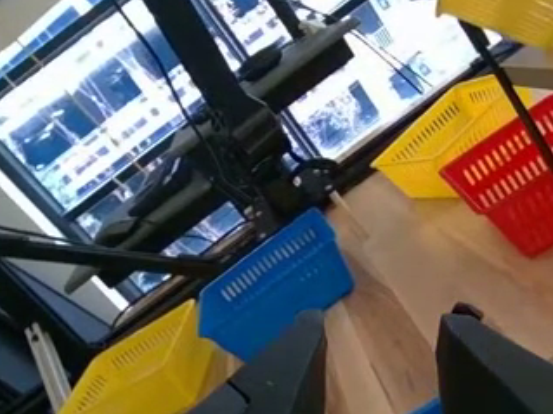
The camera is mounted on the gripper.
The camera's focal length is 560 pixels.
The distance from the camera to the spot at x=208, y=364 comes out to 1.9 ft.
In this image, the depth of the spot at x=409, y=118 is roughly 2.6 ft.
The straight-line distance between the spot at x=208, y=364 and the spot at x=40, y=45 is 10.7 ft.
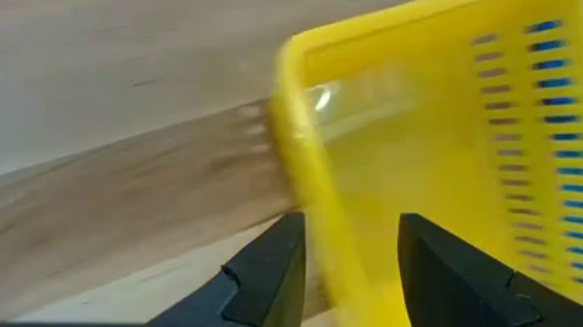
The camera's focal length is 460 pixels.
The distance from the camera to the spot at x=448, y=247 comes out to 0.3 ft.
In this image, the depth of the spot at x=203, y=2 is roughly 0.5 ft.
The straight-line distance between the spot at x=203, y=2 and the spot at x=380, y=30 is 0.2 ft.
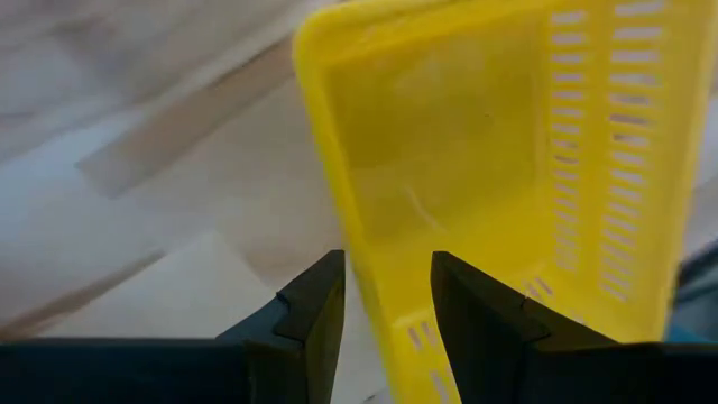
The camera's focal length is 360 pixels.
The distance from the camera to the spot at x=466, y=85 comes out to 0.5 ft.
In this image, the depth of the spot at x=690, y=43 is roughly 0.4 ft.
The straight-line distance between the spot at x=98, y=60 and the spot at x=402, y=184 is 0.4 ft.
